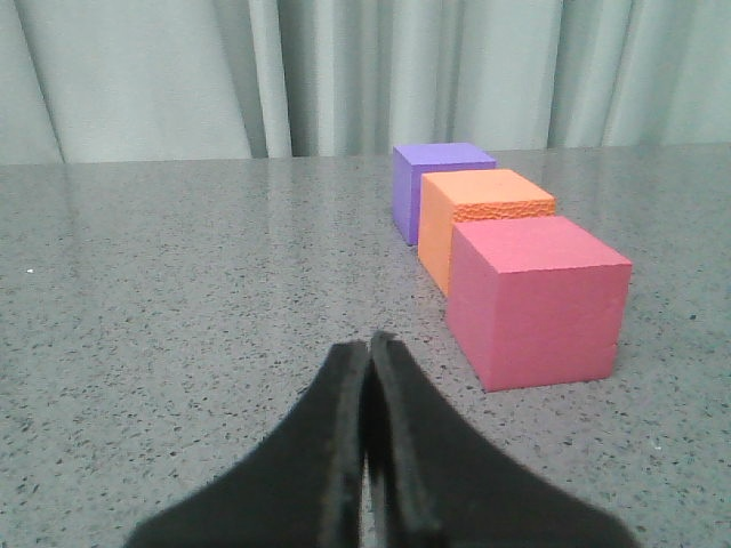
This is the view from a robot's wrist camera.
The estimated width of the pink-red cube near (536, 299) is 83 mm.
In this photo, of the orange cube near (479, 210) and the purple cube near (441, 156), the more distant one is the purple cube.
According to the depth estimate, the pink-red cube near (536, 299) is 236 mm from the camera.
